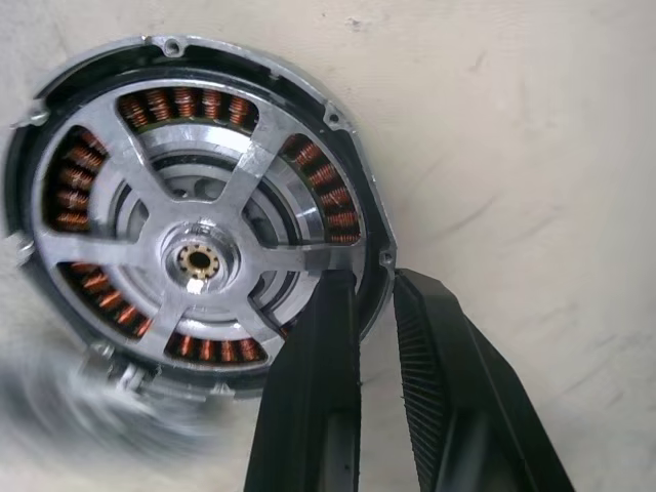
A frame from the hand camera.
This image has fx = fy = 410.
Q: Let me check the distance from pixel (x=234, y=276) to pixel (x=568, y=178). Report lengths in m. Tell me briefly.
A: The vector from pixel (x=234, y=276) to pixel (x=568, y=178) has a length of 0.091 m.
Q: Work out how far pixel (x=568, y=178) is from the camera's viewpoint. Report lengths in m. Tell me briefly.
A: The distance from the camera to pixel (x=568, y=178) is 0.105 m.
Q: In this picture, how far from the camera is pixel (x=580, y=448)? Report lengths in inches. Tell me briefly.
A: Pixel (x=580, y=448) lies at roughly 5.5 in from the camera.
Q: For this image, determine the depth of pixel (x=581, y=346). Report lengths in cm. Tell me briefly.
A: The distance from the camera to pixel (x=581, y=346) is 12.4 cm.
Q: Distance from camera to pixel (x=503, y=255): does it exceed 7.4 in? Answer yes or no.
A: No
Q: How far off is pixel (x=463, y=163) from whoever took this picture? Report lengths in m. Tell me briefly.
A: Pixel (x=463, y=163) is at a depth of 0.108 m.
